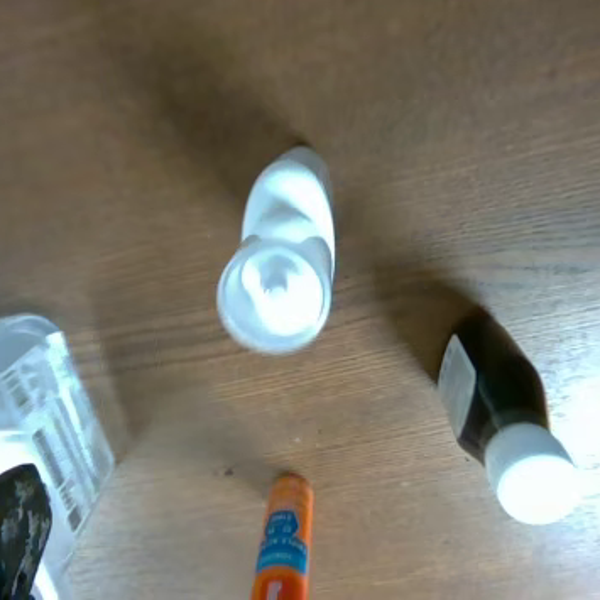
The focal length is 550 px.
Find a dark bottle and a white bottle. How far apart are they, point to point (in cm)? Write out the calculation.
Dark bottle: pixel (490, 387), depth ≈ 23.1 cm
White bottle: pixel (279, 269), depth ≈ 14.5 cm
Offset in the image plane ≈ 9.6 cm
Depth offset = 23.1 − 14.5 = 8.6 cm
Total distance = √(offset in the image plane² + depth offset²) = √(9.6² + 8.6²) = 12.9 cm
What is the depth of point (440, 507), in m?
0.334
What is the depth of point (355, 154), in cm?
27.1
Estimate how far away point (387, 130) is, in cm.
26.7
